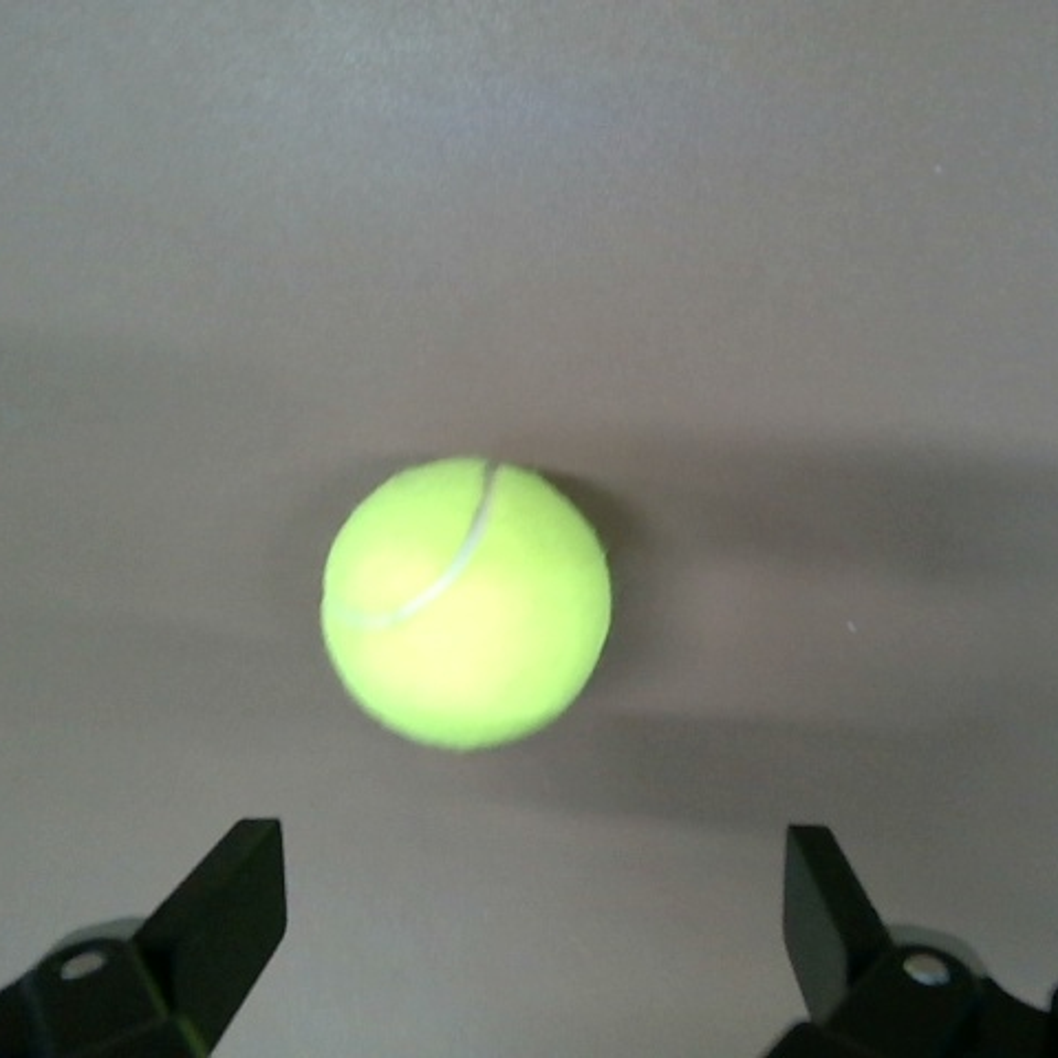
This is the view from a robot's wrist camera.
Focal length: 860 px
The physical width of the tennis ball at <468, 589> comes out to 5.6 cm.
